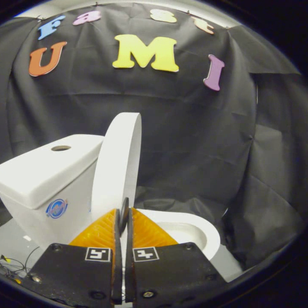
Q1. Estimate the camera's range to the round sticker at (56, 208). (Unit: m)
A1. About 0.164 metres

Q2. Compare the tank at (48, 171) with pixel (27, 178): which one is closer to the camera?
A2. Pixel (27, 178)

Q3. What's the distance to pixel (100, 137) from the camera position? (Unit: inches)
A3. About 17.1 inches

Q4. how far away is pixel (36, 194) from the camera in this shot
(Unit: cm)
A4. About 12.2 centimetres

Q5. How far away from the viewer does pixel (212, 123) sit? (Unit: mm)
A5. About 919 millimetres

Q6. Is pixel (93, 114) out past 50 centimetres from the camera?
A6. Yep

